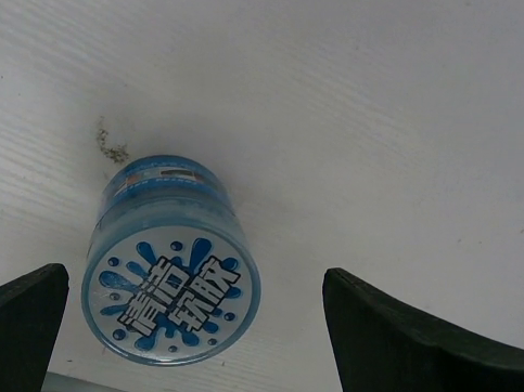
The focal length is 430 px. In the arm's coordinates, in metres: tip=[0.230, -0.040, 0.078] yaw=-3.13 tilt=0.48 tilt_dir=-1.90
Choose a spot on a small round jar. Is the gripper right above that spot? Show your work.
Small round jar: at (170, 289)
Spot straight below the gripper: (192, 273)
Offset right in the image: about -0.008 m
Offset up in the image: about -0.005 m
Image right, in the arm's axes = (cos(yaw), sin(yaw)) = (cos(-3.13), sin(-3.13)) = (-1.000, -0.012)
Image up, in the arm's axes = (-sin(yaw), cos(yaw)) = (0.012, -1.000)
Move = offset right * image right + offset up * image up = -0.008 * (-1.000, -0.012) + (-0.005) * (0.012, -1.000) = (0.008, 0.005) m
Goal = tip + move = (0.230, -0.040) + (0.008, 0.005) = (0.238, -0.035) m
Length of the move = sqrt(0.008^2 + 0.005^2) = 0.009 m
Lined up (within 0.02 m)? 0.009 < 0.02, so yes
